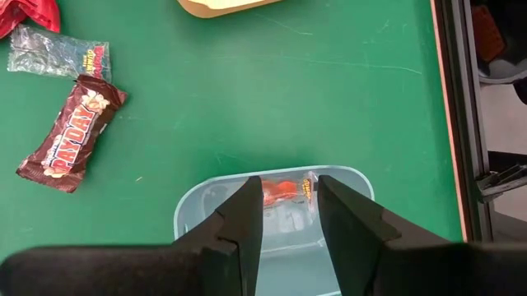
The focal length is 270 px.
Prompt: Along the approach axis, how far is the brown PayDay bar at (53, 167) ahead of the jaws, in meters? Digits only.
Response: 0.09

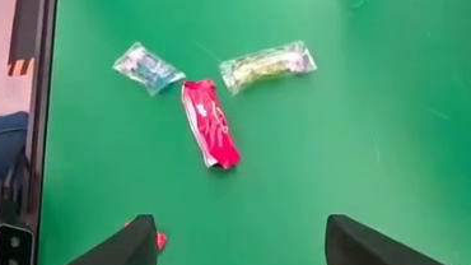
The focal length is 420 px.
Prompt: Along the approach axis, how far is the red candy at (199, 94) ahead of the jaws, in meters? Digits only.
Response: 0.26

